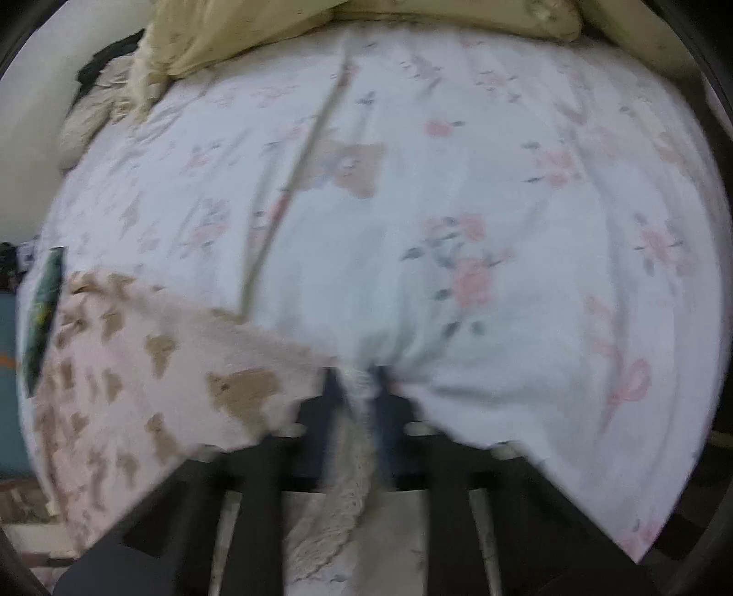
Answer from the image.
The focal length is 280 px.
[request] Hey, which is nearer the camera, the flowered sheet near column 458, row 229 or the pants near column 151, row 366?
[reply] The flowered sheet.
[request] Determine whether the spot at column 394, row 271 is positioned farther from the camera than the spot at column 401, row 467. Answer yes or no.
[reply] Yes.
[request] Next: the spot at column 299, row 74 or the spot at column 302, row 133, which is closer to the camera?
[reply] The spot at column 302, row 133.
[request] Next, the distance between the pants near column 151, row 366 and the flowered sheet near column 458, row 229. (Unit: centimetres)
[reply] 24 centimetres.
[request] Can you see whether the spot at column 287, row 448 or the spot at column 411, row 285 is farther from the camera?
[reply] The spot at column 411, row 285.
